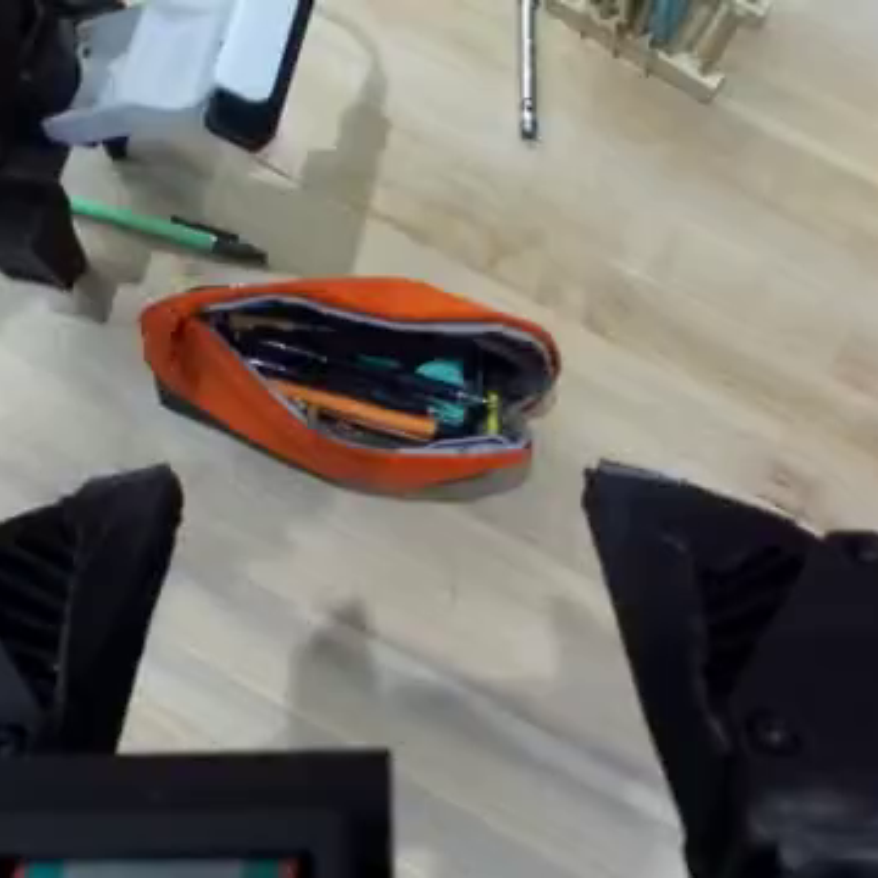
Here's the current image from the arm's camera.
**Question:** How much is the width of the bag? I need it in cm. Digits only.
**Answer:** 11.1

**Question:** Quick one: depth of the bag? I need it in cm. Digits only.
**Answer:** 50.5

**Question:** Tell me how far into the scene the green pen at pixel <206, 240> sits, measured from the camera. I need it in cm. Digits only.
**Answer:** 54.6

